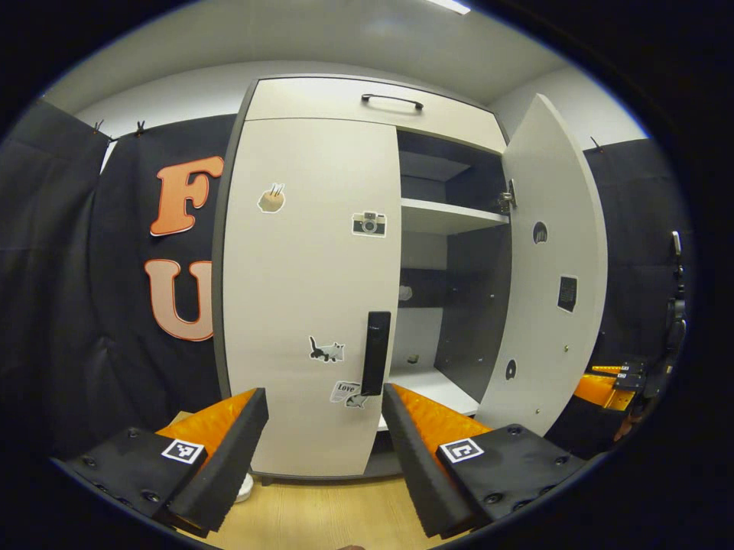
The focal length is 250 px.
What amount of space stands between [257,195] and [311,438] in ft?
1.576

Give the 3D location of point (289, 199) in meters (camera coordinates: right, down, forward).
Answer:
(-0.105, -0.121, 0.314)

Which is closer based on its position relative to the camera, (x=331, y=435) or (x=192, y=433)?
(x=192, y=433)

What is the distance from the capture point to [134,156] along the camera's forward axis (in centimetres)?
52.6

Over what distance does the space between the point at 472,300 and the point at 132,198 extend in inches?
46.85

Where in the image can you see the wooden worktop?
[323, 516]

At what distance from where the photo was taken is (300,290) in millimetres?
323

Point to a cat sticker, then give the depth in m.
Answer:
[327,350], 0.335 m

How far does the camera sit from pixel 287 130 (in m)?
0.309

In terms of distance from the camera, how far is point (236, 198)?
11.77 inches

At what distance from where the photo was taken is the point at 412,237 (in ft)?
2.297

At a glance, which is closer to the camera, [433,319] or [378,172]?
[378,172]

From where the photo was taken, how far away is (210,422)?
80mm

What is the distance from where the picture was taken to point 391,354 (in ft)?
1.123

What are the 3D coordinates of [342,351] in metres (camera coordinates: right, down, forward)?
(-0.033, 0.126, 0.339)

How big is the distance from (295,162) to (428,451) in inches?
15.11

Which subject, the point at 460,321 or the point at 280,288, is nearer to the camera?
the point at 280,288

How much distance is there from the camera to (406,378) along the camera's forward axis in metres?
0.620

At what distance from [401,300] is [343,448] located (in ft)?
1.580

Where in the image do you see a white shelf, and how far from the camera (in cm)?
[446,218], 46.6 cm
